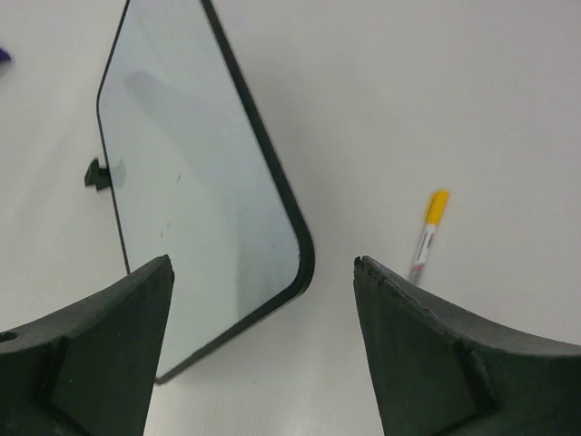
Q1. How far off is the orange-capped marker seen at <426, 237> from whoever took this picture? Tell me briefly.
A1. Roughly 15.2in.

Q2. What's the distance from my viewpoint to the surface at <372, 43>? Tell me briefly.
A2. Somewhere near 19.2in.

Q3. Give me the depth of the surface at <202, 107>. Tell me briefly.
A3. About 9.0in.

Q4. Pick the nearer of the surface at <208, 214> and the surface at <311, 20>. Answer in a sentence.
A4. The surface at <208, 214> is nearer.

